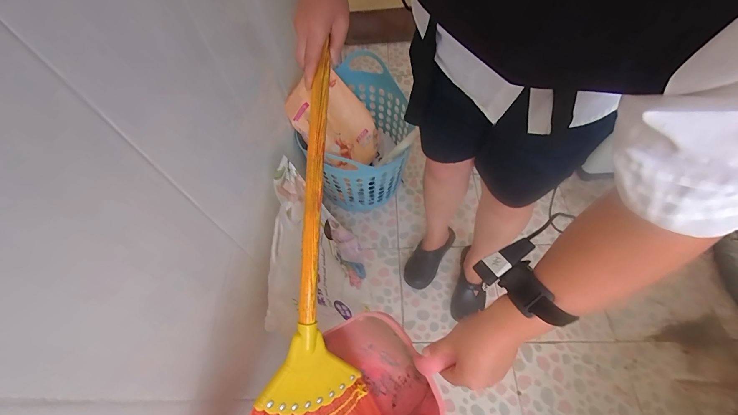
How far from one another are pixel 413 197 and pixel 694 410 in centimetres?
97.5

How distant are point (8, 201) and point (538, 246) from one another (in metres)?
1.201

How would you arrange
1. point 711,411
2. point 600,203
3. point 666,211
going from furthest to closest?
point 711,411 > point 600,203 > point 666,211

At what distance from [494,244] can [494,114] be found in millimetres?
423

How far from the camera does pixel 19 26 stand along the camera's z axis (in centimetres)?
26.3

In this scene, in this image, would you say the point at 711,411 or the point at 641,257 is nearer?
the point at 641,257

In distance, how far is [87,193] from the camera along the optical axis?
1.252 feet

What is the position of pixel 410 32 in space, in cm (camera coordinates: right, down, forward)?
(28.1, -119.8, 217.6)

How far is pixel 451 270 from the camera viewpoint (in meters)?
1.076

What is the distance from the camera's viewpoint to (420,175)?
1.260 meters

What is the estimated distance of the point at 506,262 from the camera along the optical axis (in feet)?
1.192

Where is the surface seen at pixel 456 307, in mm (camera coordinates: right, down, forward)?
(270, 310, 982)

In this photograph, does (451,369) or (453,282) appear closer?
(451,369)

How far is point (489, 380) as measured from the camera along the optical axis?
35.8cm

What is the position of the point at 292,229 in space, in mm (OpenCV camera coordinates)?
(-178, 51, 739)

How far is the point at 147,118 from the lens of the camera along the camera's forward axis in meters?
0.521

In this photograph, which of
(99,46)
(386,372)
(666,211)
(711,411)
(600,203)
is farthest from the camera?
(711,411)

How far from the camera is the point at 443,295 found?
1035mm

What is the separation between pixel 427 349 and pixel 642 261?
0.847 ft

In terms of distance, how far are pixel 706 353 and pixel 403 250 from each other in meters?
0.932

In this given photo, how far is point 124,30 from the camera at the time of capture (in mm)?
404

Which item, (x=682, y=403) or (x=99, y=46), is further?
(x=682, y=403)

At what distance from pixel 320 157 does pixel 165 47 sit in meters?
0.312
